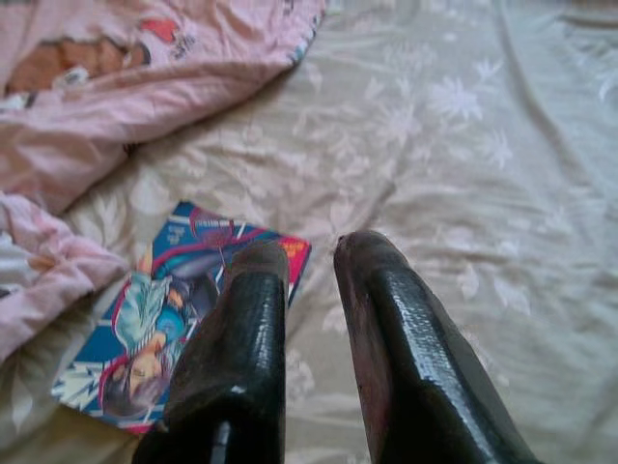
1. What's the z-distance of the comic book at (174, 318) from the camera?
338 mm
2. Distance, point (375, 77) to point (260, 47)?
173 mm
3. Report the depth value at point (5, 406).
305 mm
